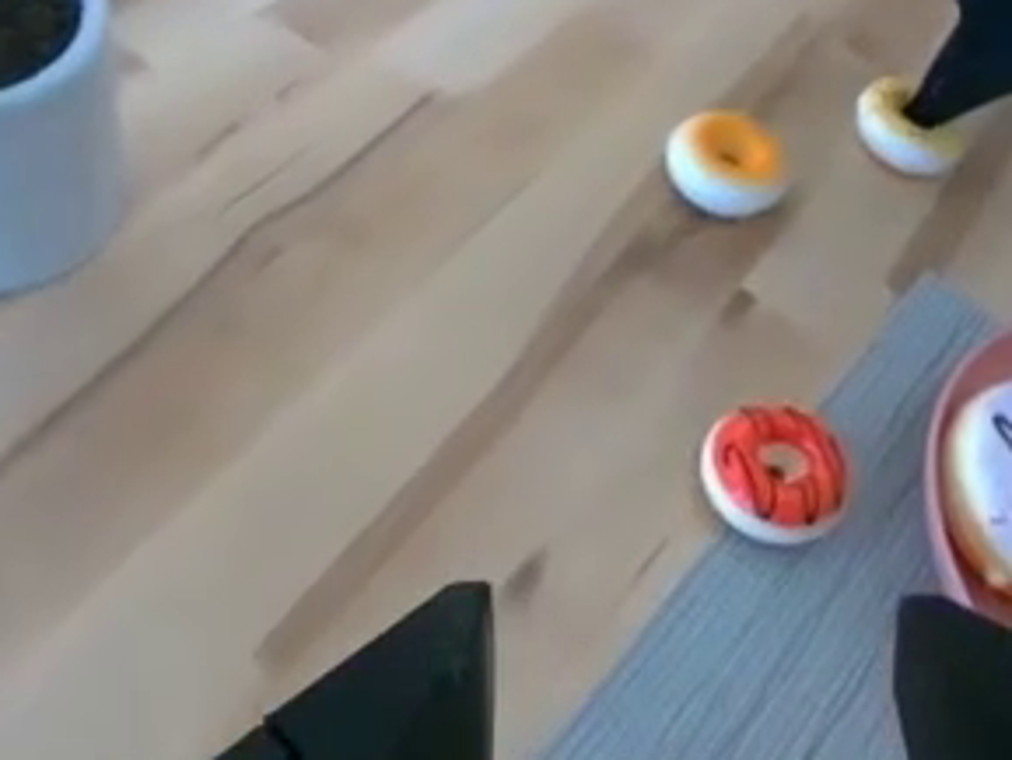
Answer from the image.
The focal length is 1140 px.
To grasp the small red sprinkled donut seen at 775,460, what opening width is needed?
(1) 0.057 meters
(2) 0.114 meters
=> 1
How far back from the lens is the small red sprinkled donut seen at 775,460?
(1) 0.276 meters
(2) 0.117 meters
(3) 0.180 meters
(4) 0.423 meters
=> 4
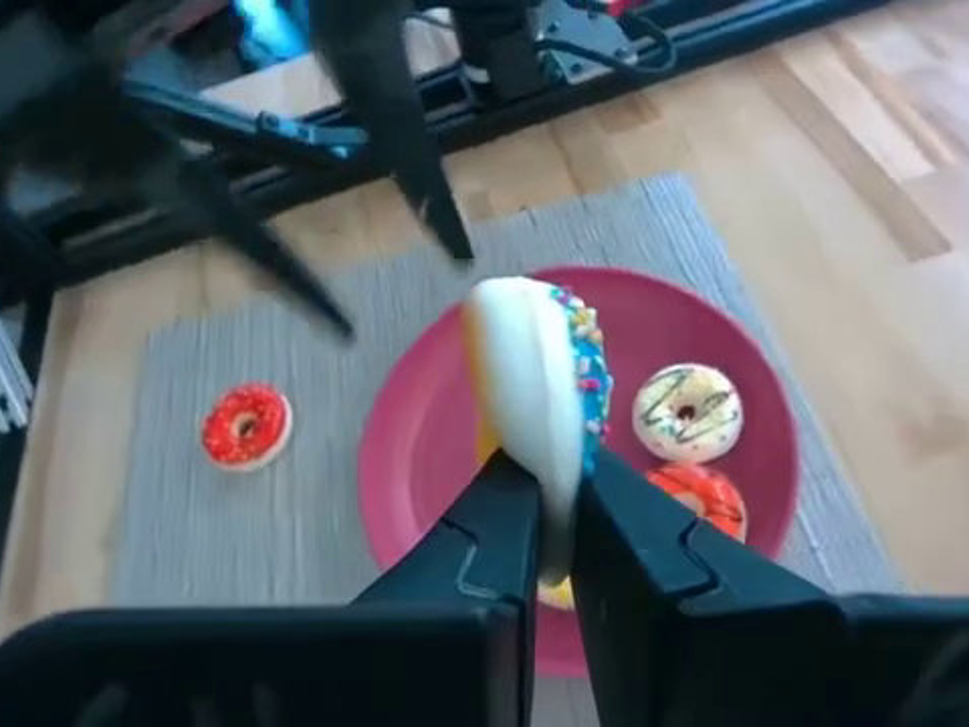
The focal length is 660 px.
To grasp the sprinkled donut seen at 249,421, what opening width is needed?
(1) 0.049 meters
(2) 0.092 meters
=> 1
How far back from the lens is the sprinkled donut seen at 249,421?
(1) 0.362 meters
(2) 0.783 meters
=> 1
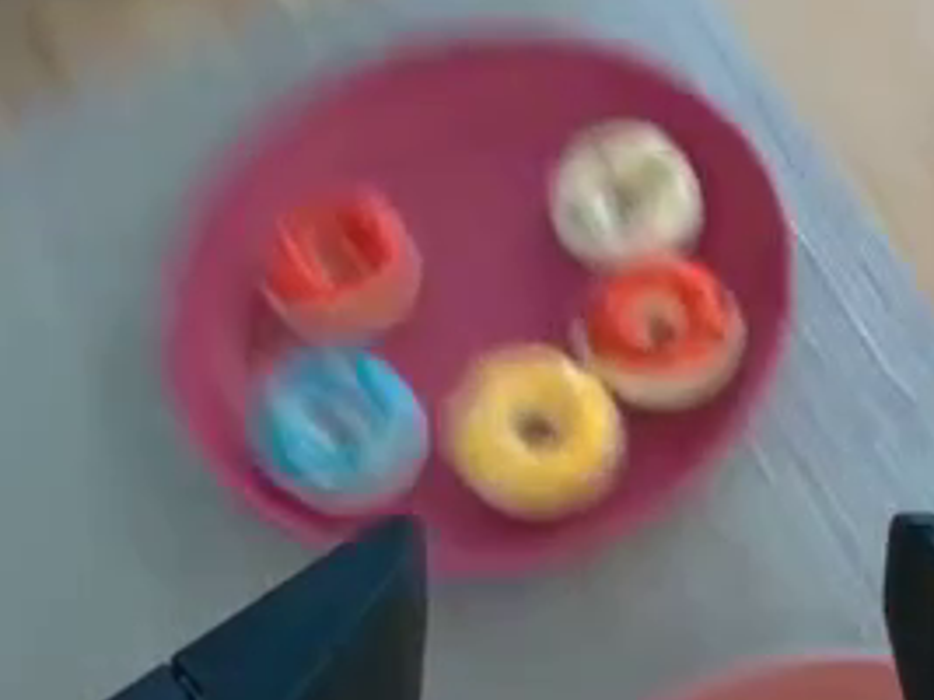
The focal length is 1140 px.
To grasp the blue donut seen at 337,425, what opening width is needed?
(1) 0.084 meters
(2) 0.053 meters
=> 2
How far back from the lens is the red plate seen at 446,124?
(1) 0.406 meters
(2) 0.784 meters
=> 1
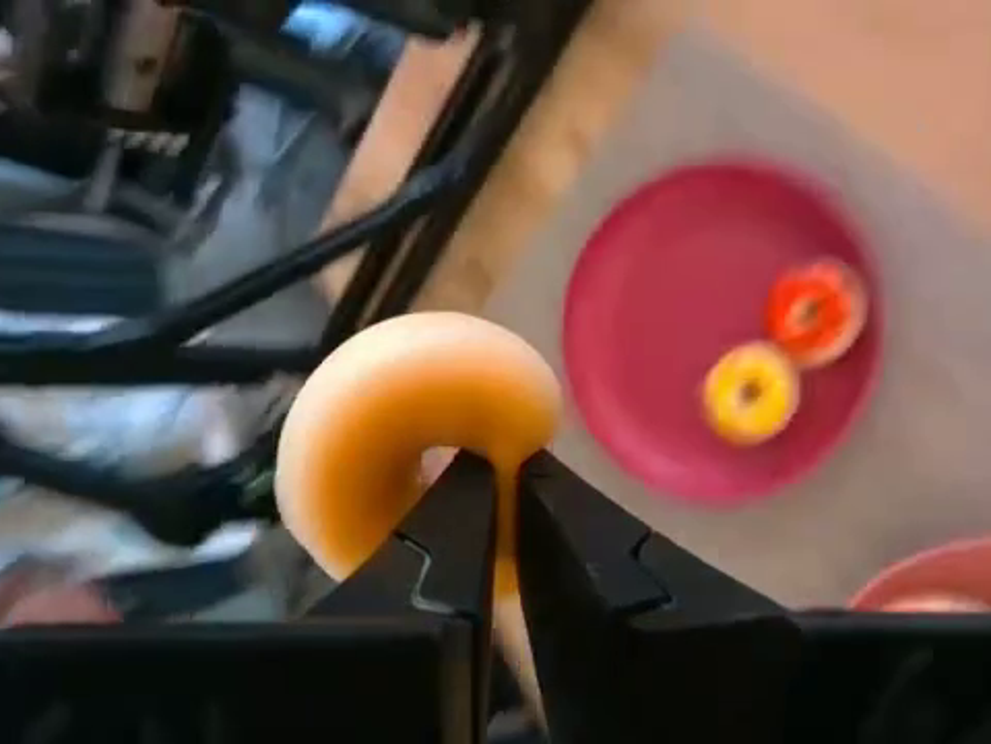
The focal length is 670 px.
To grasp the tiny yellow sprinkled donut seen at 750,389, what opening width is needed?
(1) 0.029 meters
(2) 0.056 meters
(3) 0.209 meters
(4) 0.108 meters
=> 2
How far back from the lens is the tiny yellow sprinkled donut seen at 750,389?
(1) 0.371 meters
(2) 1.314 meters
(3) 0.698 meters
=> 1
